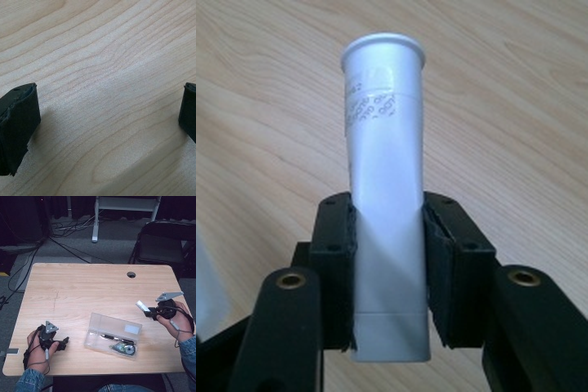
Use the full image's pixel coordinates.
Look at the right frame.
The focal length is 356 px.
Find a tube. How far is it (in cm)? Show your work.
Position in the image: (386, 178)
Opposite edges: (382, 33), (388, 361)
Size in pixels = sqrt((388 - 382)^2 + (361 - 33)^2) = 328 px
Real size: about 9.1 cm
Depth = focal length * real size / size in pixels = 356 * 9.1 / 328 = 9.9 cm
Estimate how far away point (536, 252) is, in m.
0.196
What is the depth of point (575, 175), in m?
0.217
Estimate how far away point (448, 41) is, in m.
0.265
